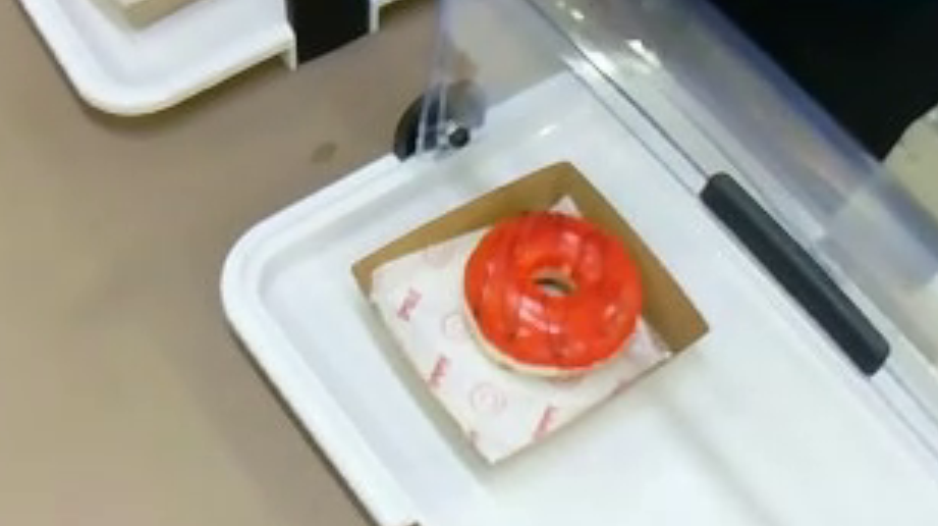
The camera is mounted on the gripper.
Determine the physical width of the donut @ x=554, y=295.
The donut @ x=554, y=295: about 9 centimeters.
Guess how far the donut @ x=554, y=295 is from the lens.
It's 56 centimeters away.
